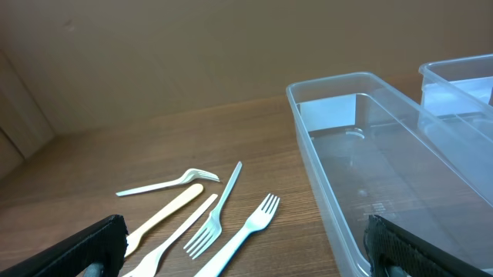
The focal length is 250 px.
The white handle at (189, 195) sits 28.3 cm from the gripper's fingertips.
